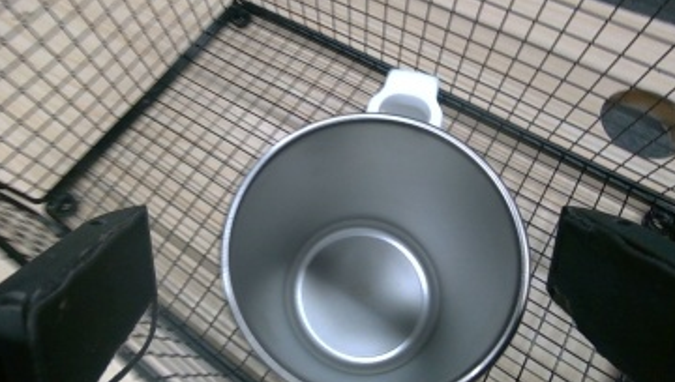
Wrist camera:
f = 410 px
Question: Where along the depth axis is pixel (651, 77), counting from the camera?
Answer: 27.1 cm

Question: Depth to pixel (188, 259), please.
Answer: 22.9 cm

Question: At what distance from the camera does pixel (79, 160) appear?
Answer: 25.2 cm

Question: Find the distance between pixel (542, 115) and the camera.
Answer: 25.8 cm

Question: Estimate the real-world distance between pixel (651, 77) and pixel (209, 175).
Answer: 28.8 cm

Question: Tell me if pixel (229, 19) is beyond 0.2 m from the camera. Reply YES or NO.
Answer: YES

